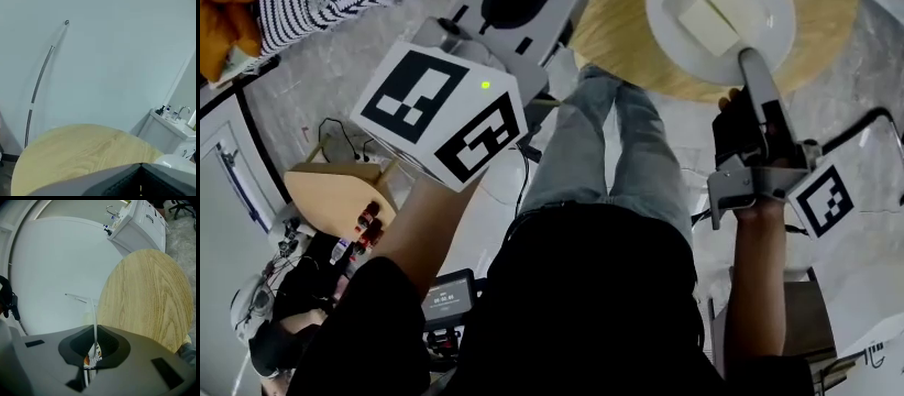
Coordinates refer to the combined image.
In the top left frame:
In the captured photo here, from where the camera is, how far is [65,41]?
25.46 inches

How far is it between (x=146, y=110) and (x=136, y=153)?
0.720 m

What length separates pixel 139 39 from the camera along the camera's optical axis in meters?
0.739

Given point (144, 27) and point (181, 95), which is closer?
point (144, 27)

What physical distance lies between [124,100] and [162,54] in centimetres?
54.4

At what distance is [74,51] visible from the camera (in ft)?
2.232

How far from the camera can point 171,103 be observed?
120.8 centimetres

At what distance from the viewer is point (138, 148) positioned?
0.422m

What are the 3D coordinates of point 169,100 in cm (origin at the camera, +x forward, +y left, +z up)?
(106.8, -80.7, -1.7)

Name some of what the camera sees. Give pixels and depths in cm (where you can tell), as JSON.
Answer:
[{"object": "sink", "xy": [177, 125]}, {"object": "table", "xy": [70, 159], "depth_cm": 29.2}]

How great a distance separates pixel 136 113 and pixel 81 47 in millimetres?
734

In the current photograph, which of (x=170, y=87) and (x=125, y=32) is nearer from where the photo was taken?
(x=125, y=32)

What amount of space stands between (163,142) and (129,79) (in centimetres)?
65.6

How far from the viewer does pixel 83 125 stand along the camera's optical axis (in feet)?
1.656

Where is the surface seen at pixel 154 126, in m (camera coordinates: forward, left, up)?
(0.942, -0.546, -0.285)

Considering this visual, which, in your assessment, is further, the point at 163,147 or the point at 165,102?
the point at 165,102

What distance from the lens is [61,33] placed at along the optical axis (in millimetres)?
623

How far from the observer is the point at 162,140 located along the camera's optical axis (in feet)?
2.689
